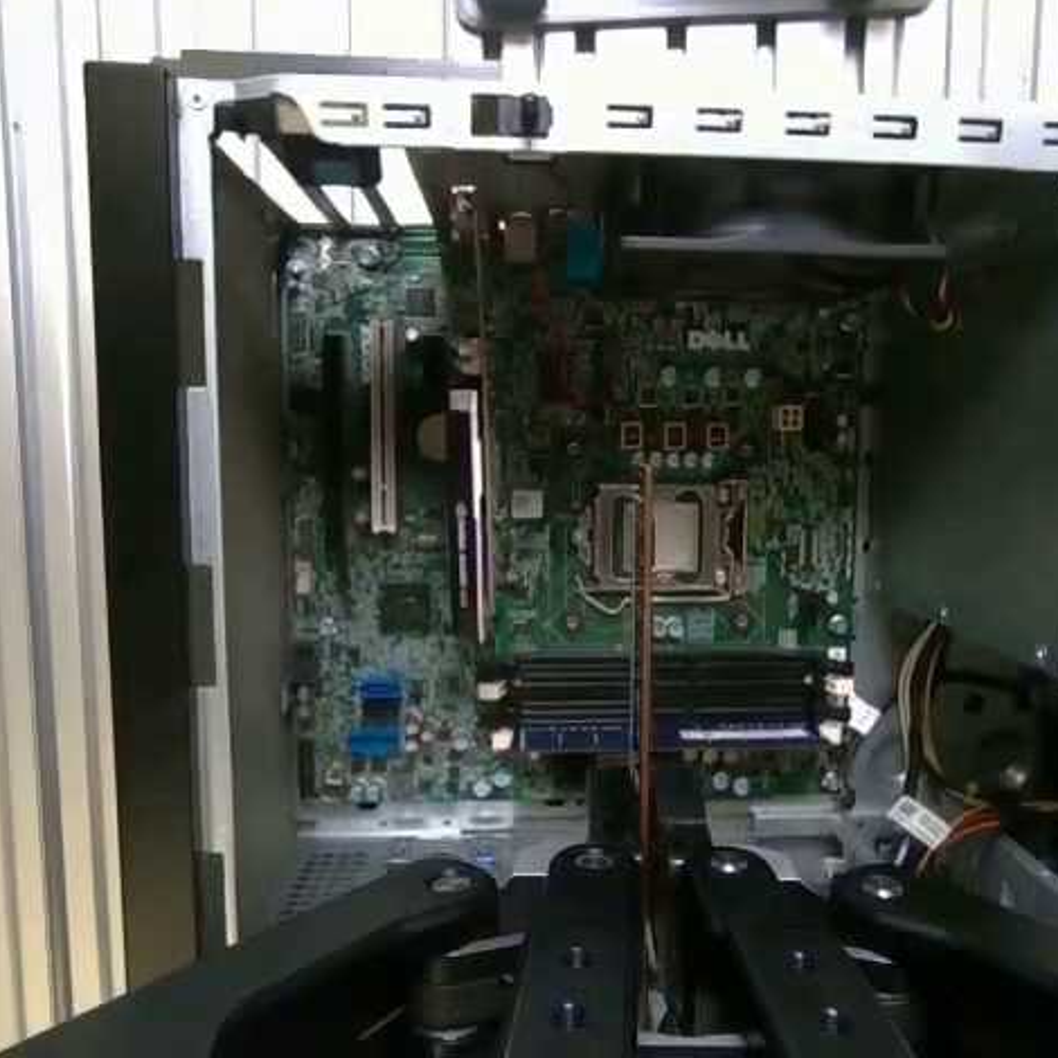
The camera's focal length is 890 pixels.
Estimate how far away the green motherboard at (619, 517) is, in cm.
38.4
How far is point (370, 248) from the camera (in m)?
0.366
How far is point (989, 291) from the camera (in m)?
0.295
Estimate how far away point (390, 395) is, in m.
0.360
